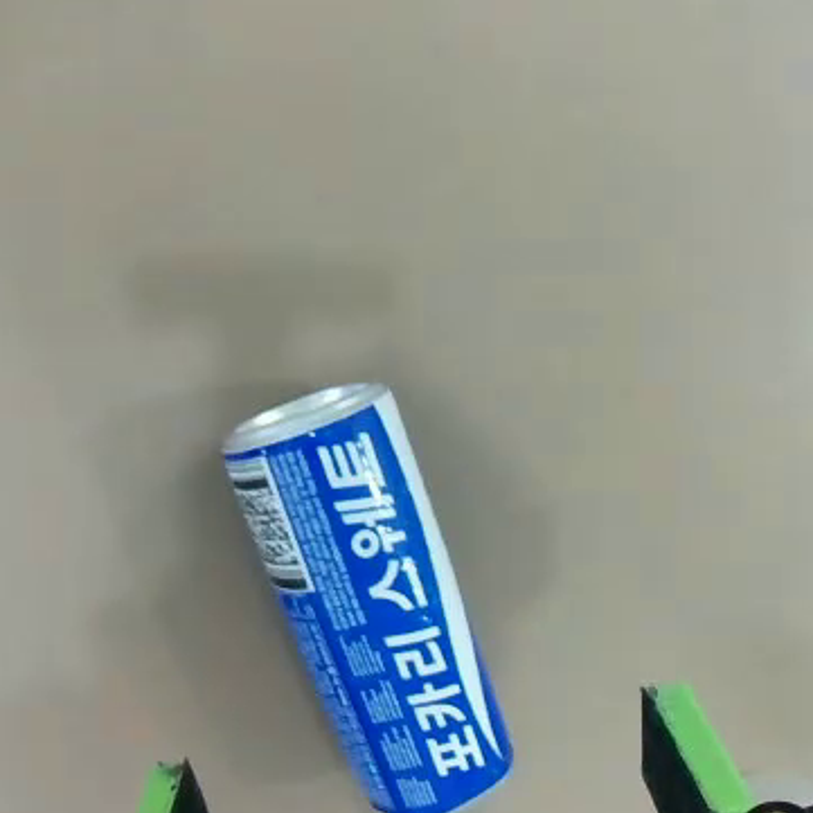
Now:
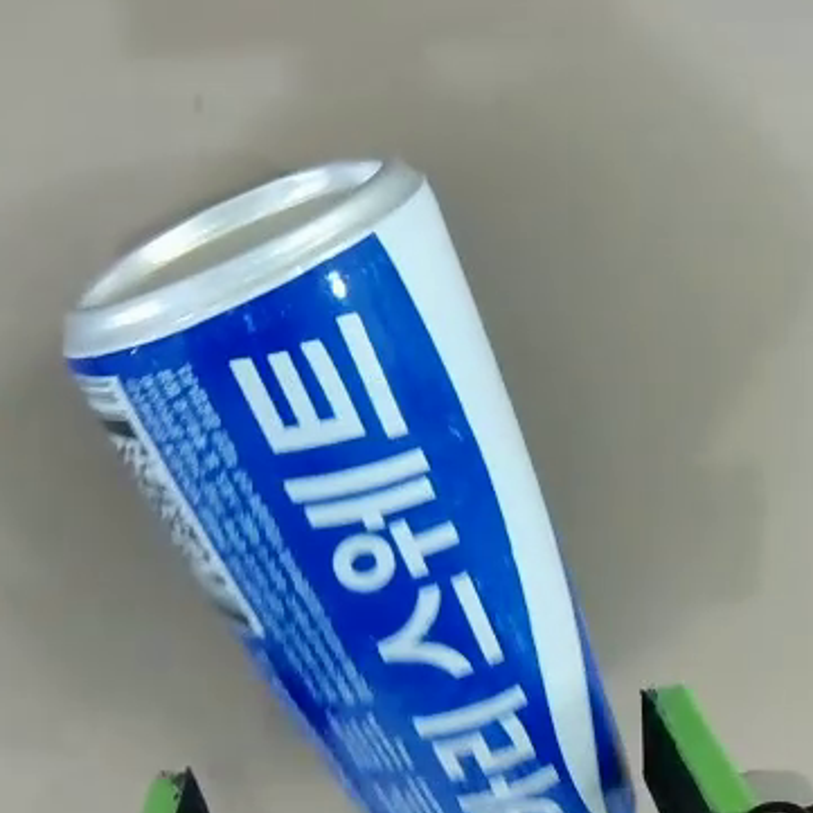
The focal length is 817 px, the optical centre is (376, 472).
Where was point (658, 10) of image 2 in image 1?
[433, 321]
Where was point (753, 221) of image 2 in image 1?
[492, 422]
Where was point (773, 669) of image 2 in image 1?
[564, 699]
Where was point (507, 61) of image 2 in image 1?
[362, 353]
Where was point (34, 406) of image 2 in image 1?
[130, 522]
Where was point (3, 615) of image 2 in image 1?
[93, 651]
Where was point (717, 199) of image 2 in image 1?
[471, 412]
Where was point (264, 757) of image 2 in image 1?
[243, 757]
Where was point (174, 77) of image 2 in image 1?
[210, 361]
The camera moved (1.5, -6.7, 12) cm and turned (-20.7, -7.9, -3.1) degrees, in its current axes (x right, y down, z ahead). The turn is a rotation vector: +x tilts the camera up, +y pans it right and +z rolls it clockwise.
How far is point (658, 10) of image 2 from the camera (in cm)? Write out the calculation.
Same point in image 1: (433, 321)
Lens distortion: too large to triangulate
Depth by eye ≈ 11.0 cm
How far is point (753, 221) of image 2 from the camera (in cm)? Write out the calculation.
Same point in image 1: (492, 422)
Lens distortion: too large to triangulate
Depth by eye ≈ 12.8 cm
